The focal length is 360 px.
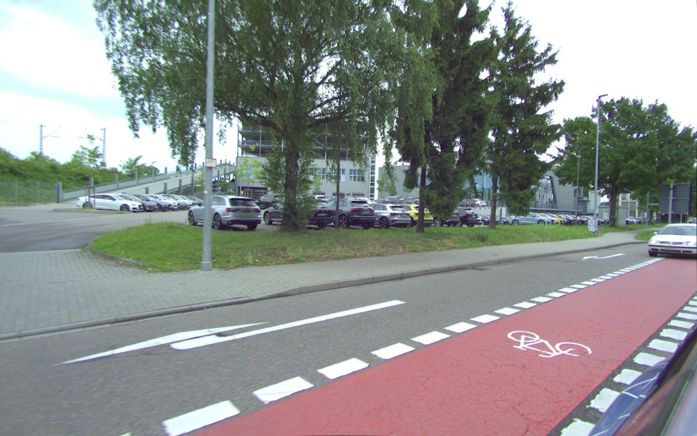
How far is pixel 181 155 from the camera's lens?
40.8 feet

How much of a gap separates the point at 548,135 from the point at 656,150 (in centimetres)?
2347

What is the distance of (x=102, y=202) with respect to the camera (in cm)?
2905

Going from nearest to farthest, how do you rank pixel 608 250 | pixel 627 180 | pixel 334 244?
pixel 334 244 < pixel 608 250 < pixel 627 180

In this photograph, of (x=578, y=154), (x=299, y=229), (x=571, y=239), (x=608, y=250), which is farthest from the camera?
(x=578, y=154)

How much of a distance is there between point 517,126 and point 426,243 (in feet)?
35.4

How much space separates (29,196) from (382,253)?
43749 mm

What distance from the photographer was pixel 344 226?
18.7 meters

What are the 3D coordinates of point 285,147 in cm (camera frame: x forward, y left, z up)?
(1290, 210, 228)

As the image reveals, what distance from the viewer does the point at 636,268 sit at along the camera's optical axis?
437 inches

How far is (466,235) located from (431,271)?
8102 millimetres

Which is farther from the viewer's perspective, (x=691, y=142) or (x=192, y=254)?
(x=691, y=142)

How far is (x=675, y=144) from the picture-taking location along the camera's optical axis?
113 feet

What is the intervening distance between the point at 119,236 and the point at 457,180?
501 inches

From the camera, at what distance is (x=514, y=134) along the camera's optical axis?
70.7ft

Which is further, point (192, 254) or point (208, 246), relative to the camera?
point (208, 246)

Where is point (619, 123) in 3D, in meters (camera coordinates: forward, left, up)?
(37.39, -28.55, 8.99)

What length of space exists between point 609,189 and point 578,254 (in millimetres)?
35646

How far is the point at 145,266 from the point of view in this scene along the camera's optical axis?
7952 mm

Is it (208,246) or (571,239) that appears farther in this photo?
(571,239)

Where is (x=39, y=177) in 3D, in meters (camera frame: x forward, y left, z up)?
(44.59, 37.70, 4.36)

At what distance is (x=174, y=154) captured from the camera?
12186 millimetres

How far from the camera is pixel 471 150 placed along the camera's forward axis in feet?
50.4
